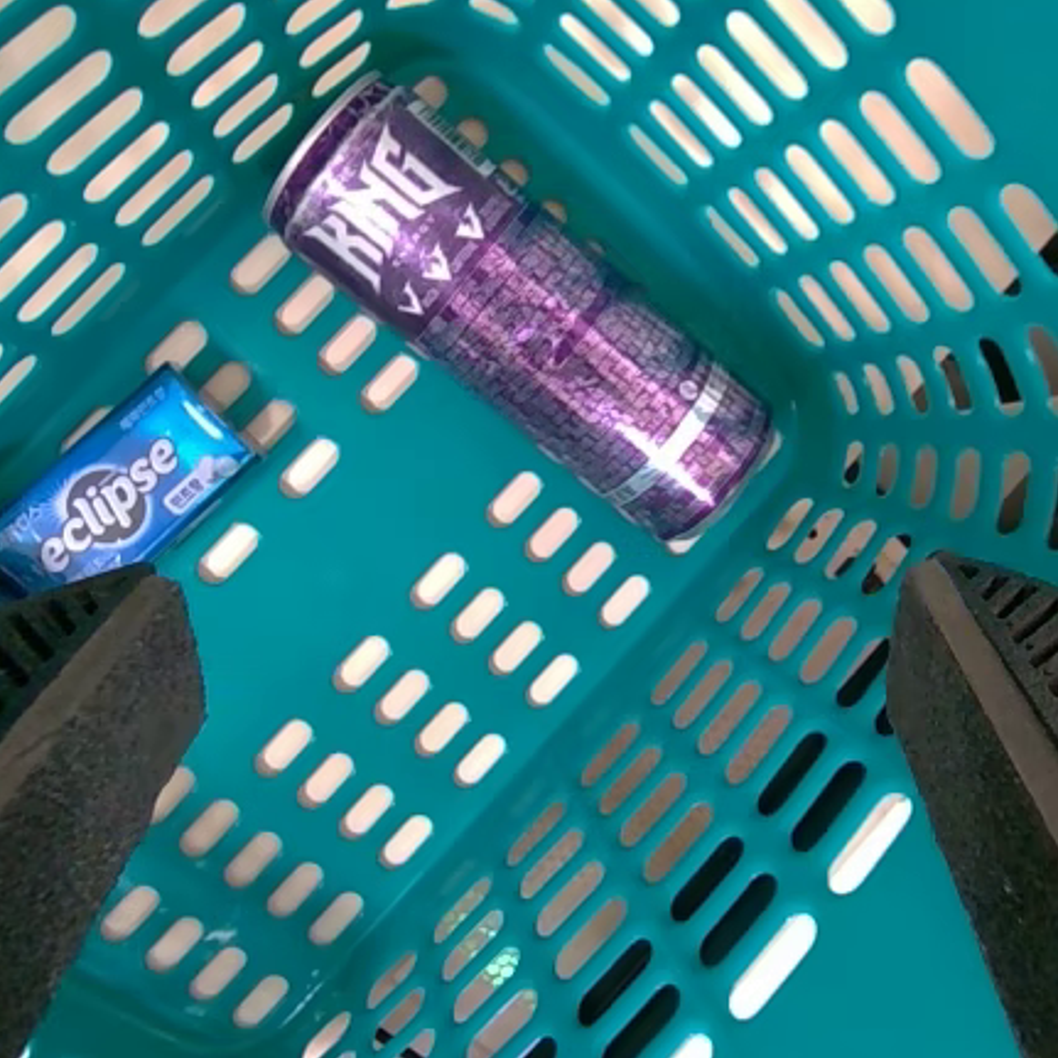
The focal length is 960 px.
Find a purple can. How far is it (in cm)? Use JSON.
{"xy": [526, 317], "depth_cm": 26.4}
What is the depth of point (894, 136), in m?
0.223
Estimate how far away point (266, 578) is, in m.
0.308
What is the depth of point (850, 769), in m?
0.231
